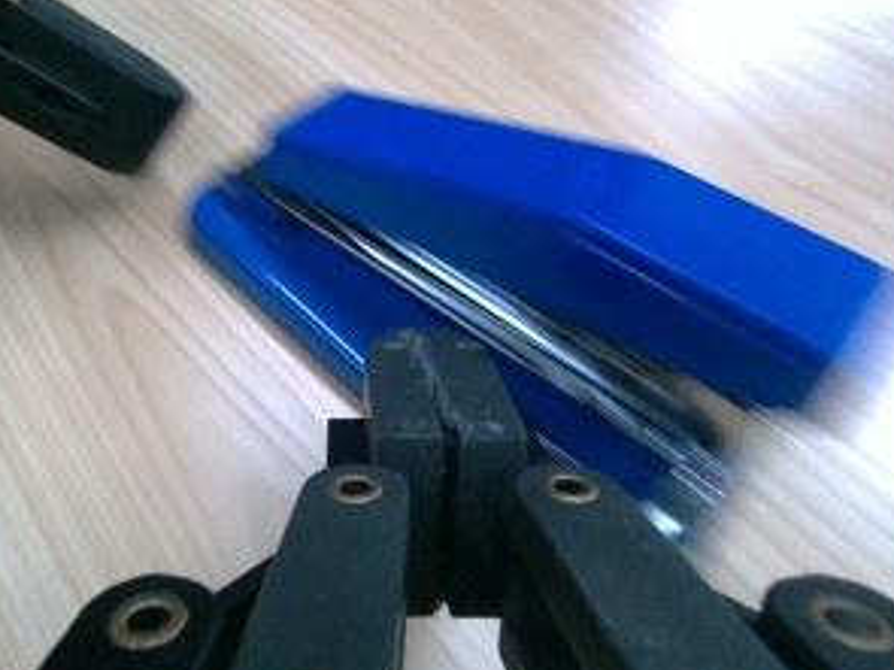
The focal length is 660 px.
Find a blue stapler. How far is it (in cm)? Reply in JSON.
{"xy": [416, 216], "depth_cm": 12.7}
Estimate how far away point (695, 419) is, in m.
0.12
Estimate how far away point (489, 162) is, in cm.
11.9
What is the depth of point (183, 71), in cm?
19.9
